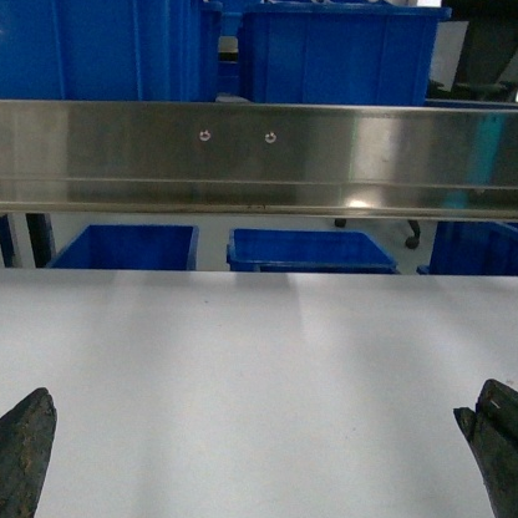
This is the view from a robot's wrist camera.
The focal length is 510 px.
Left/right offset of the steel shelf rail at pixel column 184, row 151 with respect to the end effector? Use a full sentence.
The sideways correction needed to align the end effector with the steel shelf rail at pixel column 184, row 151 is 4.1 centimeters to the left.
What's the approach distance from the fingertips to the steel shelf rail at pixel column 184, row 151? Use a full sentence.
The remaining forward travel before the fingers are even with the steel shelf rail at pixel column 184, row 151 is 36.7 centimeters.
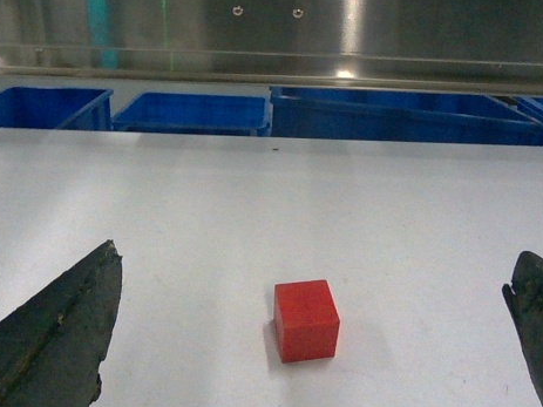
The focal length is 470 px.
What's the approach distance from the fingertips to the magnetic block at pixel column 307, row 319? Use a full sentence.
The remaining forward travel before the fingers are even with the magnetic block at pixel column 307, row 319 is 12.1 centimeters.
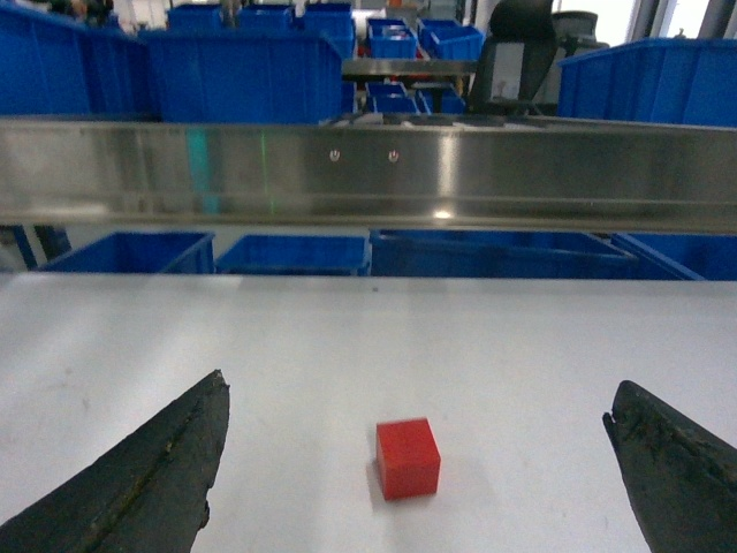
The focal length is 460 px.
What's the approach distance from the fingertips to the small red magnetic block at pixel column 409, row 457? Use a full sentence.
The remaining forward travel before the fingers are even with the small red magnetic block at pixel column 409, row 457 is 11.7 centimeters.
